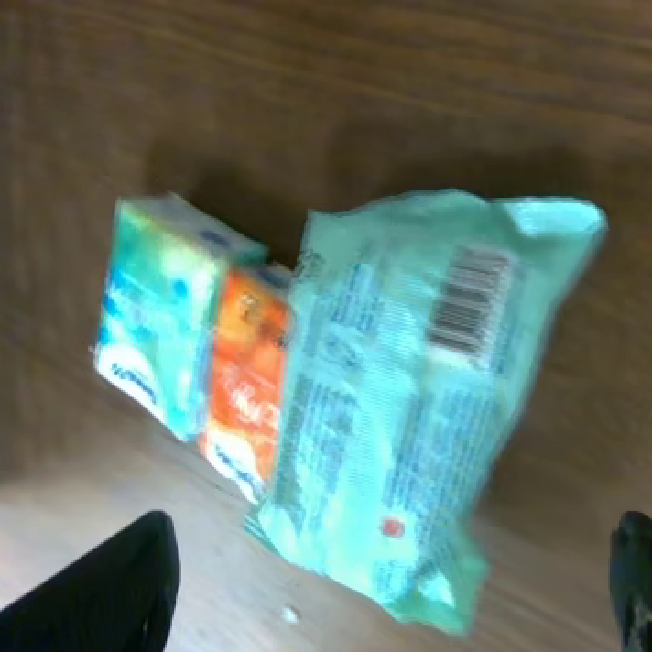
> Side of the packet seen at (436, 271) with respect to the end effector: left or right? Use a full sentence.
In this image, the packet seen at (436, 271) sits on the gripper's right.
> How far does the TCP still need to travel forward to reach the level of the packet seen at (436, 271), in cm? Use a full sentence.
Looking down the gripper's axis, the fingertips are behind the packet seen at (436, 271) by 5.9 cm.
